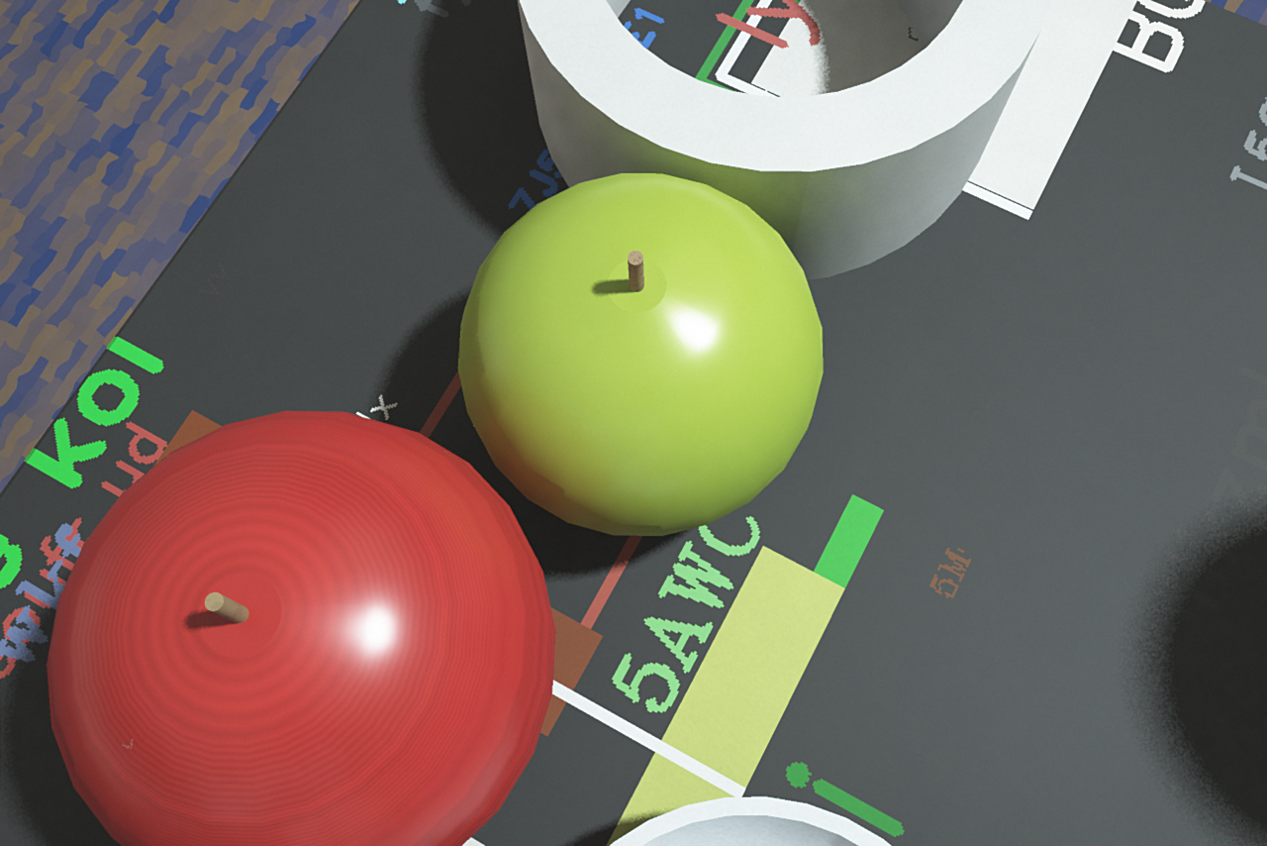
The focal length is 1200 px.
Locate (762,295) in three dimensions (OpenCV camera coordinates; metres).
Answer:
(0.022, -0.021, 0.202)

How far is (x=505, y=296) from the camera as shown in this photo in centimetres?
20.5

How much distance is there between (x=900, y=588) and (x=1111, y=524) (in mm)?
46

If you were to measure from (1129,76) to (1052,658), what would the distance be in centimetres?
13.7

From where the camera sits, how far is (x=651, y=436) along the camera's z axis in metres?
0.197

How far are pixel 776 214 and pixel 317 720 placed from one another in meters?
0.129

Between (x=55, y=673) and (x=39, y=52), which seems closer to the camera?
(x=55, y=673)

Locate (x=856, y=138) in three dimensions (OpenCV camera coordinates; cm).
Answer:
(4.1, -5.2, 22.2)

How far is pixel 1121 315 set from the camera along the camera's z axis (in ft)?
0.856

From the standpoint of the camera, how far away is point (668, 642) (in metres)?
0.241

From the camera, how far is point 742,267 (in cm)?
20.2

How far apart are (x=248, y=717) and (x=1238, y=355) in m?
0.211

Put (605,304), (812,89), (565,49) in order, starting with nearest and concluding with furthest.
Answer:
(605,304) → (565,49) → (812,89)

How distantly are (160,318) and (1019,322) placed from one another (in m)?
0.188

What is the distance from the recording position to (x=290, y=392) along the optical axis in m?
0.260

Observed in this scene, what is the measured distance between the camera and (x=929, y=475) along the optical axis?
0.822ft

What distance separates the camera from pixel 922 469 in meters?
0.251

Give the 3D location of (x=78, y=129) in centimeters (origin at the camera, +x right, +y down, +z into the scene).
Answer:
(-62.1, -32.8, 134.6)

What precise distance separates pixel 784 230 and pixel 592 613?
8.6 cm

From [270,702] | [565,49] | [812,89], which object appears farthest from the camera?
[812,89]

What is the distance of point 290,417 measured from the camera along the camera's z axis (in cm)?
19.7

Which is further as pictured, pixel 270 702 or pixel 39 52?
pixel 39 52

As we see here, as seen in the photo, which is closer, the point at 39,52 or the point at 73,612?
the point at 73,612
